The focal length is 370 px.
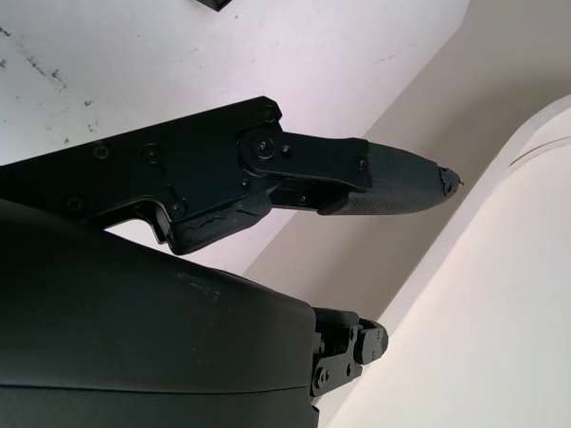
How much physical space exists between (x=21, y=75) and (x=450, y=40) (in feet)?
3.48

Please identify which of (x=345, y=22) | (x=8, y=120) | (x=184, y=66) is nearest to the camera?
(x=8, y=120)

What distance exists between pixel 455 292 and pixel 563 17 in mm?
819

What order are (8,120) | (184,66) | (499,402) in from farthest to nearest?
(499,402) > (184,66) > (8,120)

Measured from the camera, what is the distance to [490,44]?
1.06 meters

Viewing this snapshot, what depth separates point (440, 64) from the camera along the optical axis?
3.374 ft

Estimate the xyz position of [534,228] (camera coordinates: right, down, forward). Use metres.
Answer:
(0.671, 0.039, 0.988)

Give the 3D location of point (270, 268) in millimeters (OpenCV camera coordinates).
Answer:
(-37, 133, 914)

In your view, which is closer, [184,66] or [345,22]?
[184,66]

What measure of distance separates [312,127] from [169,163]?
0.55m

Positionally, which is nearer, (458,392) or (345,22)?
(345,22)

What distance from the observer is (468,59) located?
107.9 cm

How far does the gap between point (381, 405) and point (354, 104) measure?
740 mm

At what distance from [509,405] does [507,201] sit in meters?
0.53

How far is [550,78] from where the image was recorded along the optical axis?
3.472 feet

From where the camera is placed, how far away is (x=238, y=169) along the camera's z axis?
0.278 feet

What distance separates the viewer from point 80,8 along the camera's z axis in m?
0.22

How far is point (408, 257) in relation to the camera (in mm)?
1082

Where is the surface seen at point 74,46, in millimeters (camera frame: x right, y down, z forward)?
(-131, -104, 230)

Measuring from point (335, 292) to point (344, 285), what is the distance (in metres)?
0.04

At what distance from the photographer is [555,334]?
0.88 meters

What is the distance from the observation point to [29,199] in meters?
0.07

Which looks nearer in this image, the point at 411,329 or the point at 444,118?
the point at 411,329
